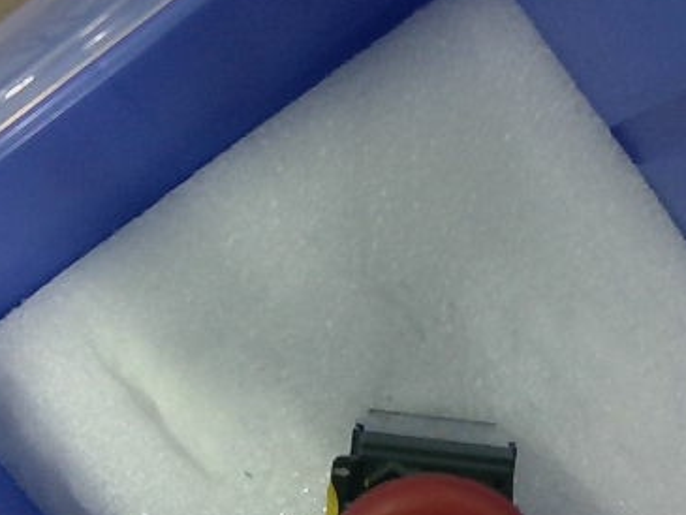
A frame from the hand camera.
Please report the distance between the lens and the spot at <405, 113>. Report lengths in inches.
about 8.5 in
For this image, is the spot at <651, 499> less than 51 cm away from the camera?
yes
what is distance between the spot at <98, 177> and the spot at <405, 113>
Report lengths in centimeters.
about 7.5 cm
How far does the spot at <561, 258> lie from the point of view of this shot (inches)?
about 8.4 in
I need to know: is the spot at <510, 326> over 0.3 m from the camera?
no
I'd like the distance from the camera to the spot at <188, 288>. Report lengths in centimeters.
about 21.8 cm
